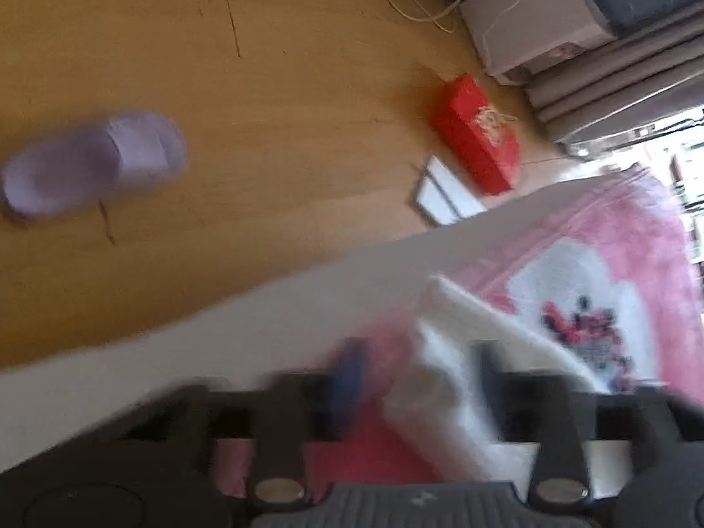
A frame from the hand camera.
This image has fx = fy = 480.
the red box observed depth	105 centimetres.
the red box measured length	27 centimetres.
